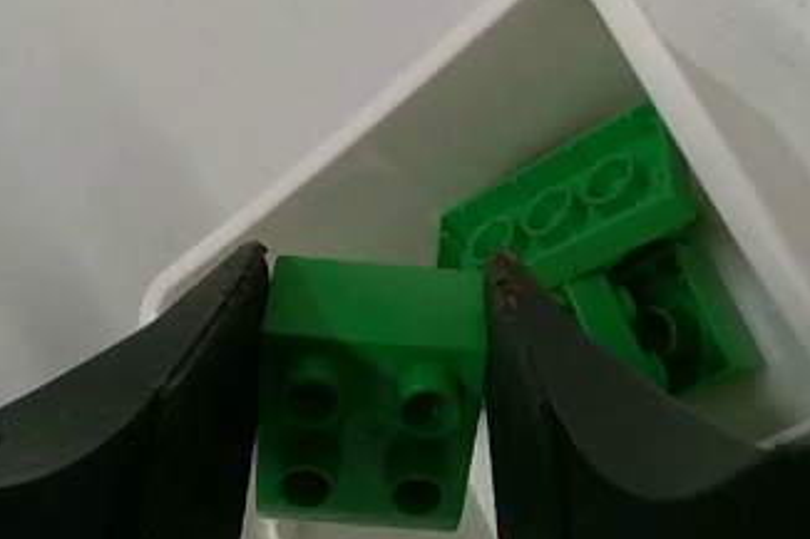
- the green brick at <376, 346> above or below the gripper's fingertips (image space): below
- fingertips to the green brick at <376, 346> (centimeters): 2.1
